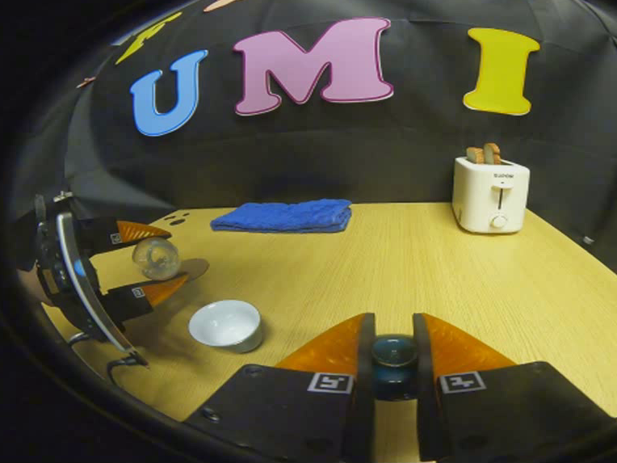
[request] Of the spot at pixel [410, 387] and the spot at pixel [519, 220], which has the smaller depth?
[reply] The spot at pixel [410, 387] is the nearer one.
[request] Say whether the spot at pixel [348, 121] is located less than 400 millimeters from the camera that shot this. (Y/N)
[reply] N
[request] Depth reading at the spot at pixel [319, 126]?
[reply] About 601 millimeters.
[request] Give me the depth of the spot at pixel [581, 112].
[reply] It's roughly 304 millimeters from the lens.
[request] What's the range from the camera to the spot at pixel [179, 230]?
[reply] It's about 772 millimeters away.
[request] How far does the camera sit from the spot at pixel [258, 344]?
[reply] The depth is 279 millimeters.
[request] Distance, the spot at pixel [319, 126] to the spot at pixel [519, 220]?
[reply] My estimate is 531 millimeters.
